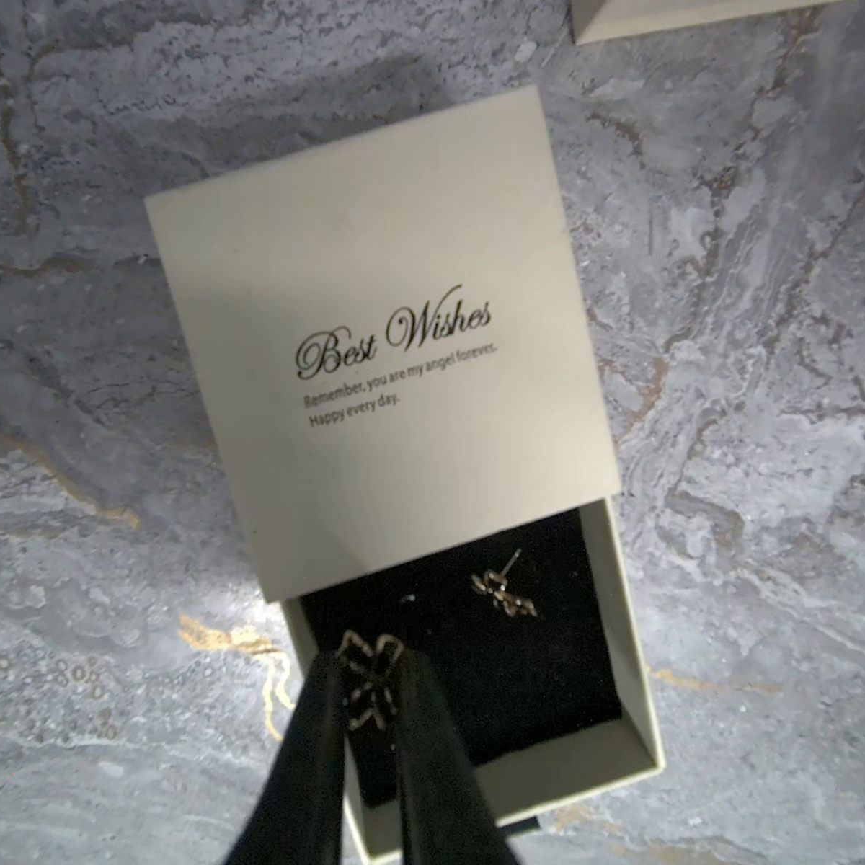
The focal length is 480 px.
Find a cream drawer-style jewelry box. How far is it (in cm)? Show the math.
Position in the image: (372, 268)
Opposite edges: (339, 141), (535, 814)
Span in the image = √((535 - 339)² + (814 - 141)²) = 701 px
Physical span ≈ 14.8 cm
Distance from the camera = focal length · physical span / span in the image = 480 · 14.8 / 701 = 10.1 cm
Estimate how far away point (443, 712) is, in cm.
7.5
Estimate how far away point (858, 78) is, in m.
0.132
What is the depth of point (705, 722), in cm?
14.7
